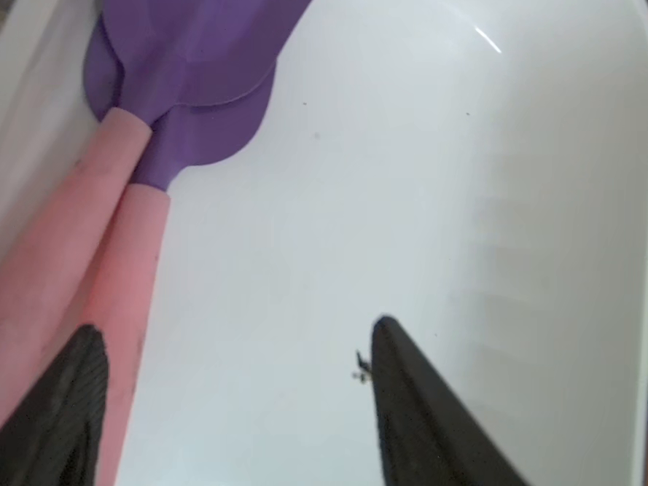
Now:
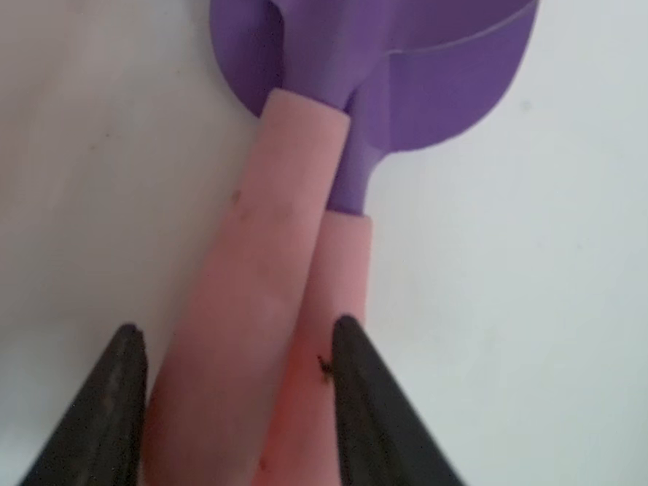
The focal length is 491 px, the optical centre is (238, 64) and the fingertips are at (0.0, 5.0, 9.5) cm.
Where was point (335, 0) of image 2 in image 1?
[154, 68]
